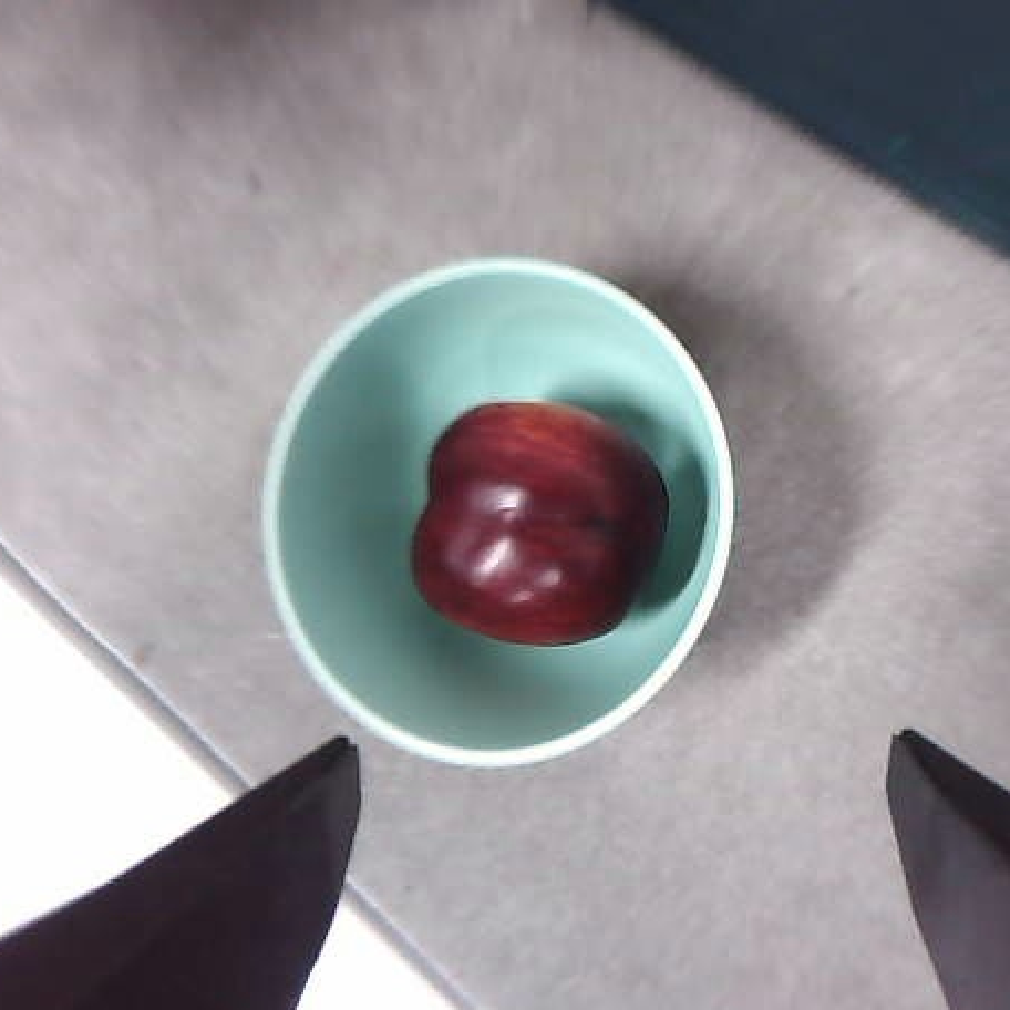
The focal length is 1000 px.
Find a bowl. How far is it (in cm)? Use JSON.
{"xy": [348, 632], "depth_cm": 26.6}
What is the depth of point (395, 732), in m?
0.245
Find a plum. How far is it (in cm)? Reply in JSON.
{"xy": [537, 519], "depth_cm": 23.3}
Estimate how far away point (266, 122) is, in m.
0.330
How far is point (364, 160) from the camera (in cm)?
31.9
